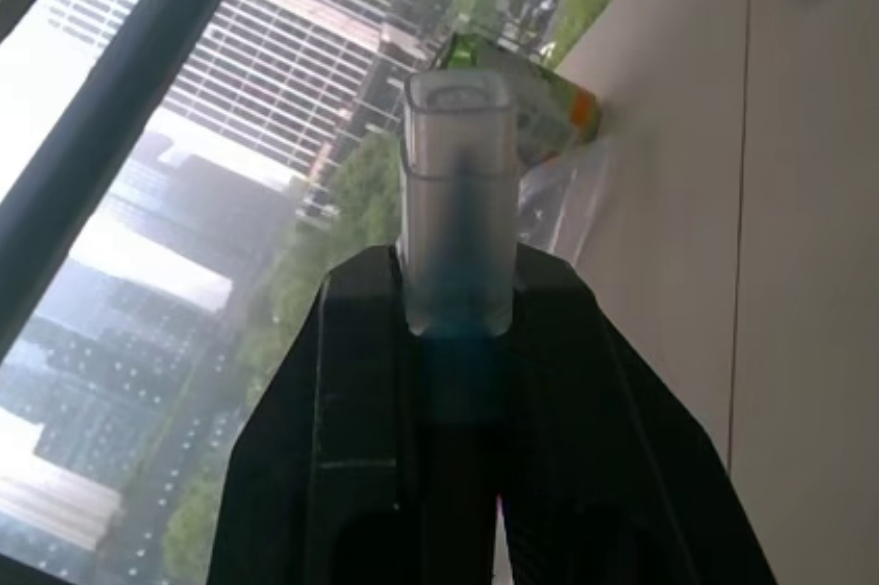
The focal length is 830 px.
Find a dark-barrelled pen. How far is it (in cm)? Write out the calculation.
Location: (455, 225)
Opposite edges: (453, 335), (465, 67)
Size in pixels = sqrt((465 - 453)^2 + (335 - 67)^2) = 268 px
Actual size: about 2.5 cm
Depth = focal length * actual size / size in pixels = 830 * 2.5 / 268 = 7.7 cm
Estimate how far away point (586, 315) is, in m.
0.075
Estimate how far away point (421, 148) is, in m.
0.075
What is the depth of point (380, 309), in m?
0.075
